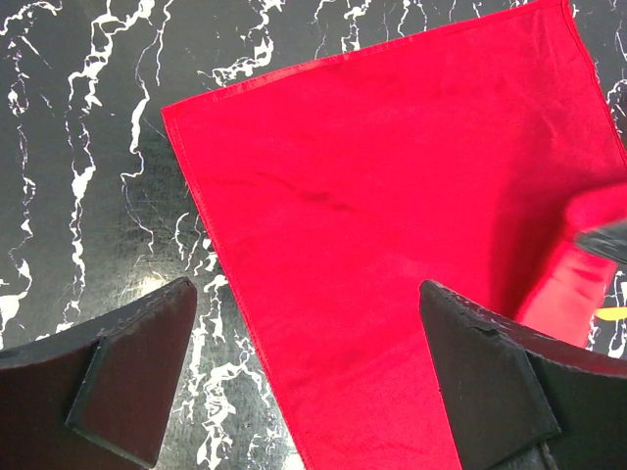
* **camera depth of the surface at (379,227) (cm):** 36.5
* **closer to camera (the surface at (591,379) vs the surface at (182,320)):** surface at (591,379)
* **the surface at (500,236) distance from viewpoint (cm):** 39.4
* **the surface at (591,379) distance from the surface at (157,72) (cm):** 36.3
